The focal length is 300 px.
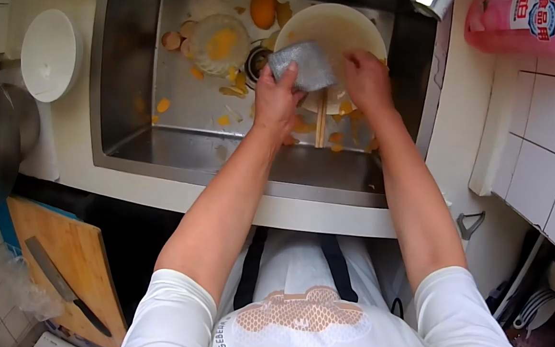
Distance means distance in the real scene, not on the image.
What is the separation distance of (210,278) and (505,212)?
1.788ft

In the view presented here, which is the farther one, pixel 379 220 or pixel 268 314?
pixel 379 220

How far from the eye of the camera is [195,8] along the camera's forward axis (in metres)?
0.543

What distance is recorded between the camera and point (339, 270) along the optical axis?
0.435 metres

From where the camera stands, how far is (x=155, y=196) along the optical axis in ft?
1.747

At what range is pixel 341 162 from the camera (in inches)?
25.81

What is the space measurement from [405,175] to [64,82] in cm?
53.6

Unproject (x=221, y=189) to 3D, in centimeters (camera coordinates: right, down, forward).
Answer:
(-6.7, 2.0, 34.9)

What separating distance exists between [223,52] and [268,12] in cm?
12.4

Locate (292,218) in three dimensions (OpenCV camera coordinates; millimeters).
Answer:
(25, 76, 496)

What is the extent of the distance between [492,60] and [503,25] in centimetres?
12.4

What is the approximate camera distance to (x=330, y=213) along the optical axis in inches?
19.00

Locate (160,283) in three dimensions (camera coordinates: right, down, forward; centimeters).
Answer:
(-12.5, 11.8, 28.0)

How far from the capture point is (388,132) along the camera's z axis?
1.233ft

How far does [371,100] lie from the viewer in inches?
15.27

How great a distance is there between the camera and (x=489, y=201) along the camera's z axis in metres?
0.449

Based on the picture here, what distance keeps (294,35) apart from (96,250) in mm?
548

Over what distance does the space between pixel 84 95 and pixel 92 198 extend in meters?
0.195

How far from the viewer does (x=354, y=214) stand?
18.80 inches
